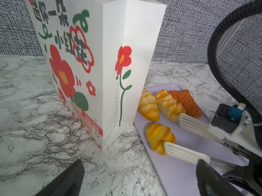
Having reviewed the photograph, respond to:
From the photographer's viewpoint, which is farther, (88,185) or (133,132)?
(133,132)

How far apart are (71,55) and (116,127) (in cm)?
17.2

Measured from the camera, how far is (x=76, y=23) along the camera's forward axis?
124mm

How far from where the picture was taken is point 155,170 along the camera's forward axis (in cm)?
26.5

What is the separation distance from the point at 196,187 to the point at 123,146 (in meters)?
0.193

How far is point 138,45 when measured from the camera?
168 millimetres

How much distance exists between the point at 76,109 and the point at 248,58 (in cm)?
84.8

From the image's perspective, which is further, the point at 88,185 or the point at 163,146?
the point at 163,146

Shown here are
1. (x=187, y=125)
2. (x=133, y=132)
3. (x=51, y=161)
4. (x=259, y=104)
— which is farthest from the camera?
(x=259, y=104)

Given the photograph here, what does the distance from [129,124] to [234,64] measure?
74.1cm

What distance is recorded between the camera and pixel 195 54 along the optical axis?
2.319 feet

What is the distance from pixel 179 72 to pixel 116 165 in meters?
0.508

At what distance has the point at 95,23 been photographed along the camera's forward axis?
101 mm

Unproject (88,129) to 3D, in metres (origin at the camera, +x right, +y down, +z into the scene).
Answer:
(-0.099, 0.069, 0.275)

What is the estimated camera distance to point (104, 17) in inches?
3.73

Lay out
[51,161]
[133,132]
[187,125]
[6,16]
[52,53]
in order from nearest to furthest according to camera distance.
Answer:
[52,53], [51,161], [187,125], [133,132], [6,16]

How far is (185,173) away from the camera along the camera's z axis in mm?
269

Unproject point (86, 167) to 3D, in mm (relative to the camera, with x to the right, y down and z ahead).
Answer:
(-94, 139, 249)

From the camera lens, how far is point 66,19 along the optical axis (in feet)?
0.452

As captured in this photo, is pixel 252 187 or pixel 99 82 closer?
pixel 99 82

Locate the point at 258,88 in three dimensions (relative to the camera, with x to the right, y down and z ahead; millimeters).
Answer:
(659, -49, 549)

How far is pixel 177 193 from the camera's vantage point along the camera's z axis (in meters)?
0.239

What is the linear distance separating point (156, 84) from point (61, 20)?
39.3 centimetres
